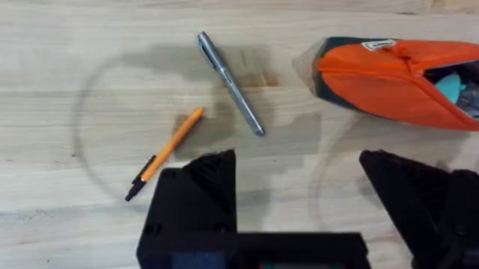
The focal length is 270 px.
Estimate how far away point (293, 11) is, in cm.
33.2
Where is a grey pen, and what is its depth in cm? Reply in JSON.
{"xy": [230, 83], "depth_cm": 32.7}
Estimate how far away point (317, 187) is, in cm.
38.1
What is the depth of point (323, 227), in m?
0.396
